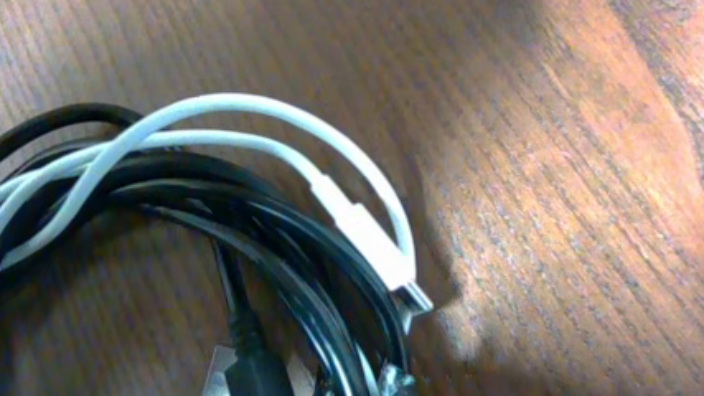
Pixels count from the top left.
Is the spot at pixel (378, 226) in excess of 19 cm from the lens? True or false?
false
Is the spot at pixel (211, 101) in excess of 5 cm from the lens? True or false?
true
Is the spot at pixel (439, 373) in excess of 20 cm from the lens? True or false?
false
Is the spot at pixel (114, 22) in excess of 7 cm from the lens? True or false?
true
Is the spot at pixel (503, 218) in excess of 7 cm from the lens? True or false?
true
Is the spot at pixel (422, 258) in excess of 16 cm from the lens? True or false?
false
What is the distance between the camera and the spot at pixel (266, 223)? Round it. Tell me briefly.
Looks like 11 cm.
